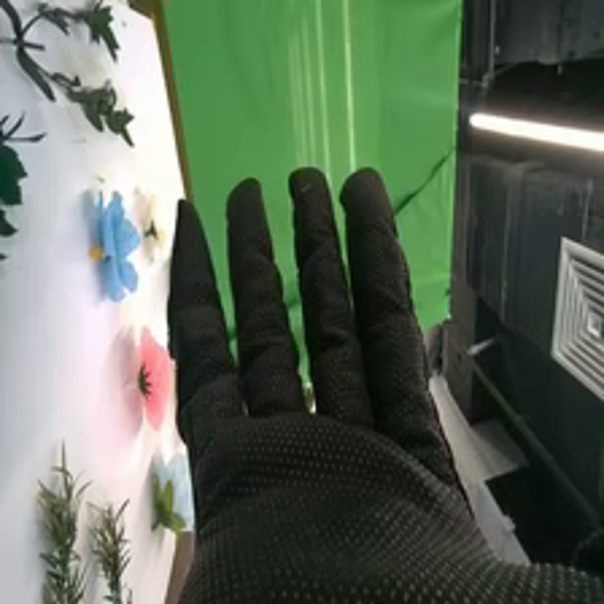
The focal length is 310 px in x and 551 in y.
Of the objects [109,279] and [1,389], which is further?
[109,279]

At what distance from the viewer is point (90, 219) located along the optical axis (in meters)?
0.250

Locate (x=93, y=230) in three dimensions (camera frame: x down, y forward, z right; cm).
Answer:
(-3.2, 25.2, -17.7)

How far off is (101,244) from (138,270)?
0.060 meters

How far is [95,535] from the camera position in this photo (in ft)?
0.712

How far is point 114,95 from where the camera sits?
12.13 inches

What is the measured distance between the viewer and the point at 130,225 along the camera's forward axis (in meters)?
0.290

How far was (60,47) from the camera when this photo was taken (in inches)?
9.35

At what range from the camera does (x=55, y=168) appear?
0.218 m

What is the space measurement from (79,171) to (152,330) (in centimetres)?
12.1

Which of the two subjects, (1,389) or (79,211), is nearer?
(1,389)

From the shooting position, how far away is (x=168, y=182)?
0.431 metres

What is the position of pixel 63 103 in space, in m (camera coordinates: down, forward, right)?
(-0.085, 0.233, -0.187)

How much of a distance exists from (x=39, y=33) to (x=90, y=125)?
0.053 meters

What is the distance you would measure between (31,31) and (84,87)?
0.052 metres

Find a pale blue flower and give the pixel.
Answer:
(171, 494)

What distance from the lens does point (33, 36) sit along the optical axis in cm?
21.1

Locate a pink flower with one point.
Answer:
[155,378]
